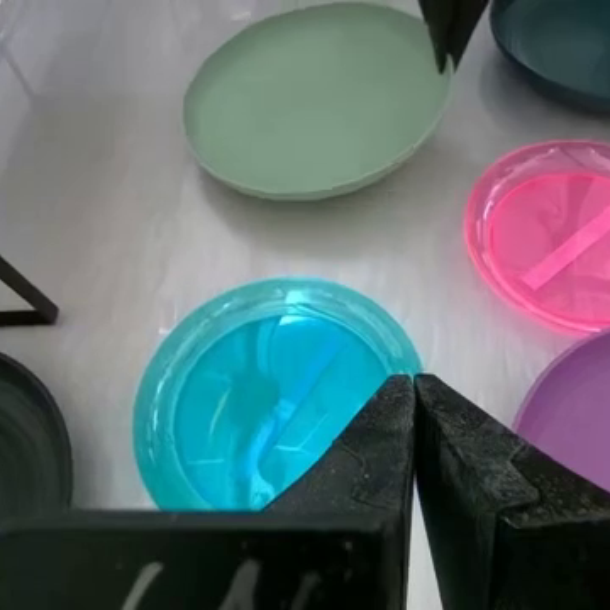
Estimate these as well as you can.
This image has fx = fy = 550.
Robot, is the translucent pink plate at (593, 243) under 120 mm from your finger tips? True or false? False.
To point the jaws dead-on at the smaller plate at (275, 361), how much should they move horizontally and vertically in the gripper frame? 62 mm to the left, then 81 mm down.
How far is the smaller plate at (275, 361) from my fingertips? 217 mm.
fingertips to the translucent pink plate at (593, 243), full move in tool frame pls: 138 mm to the right, then 25 mm down, then 252 mm forward.
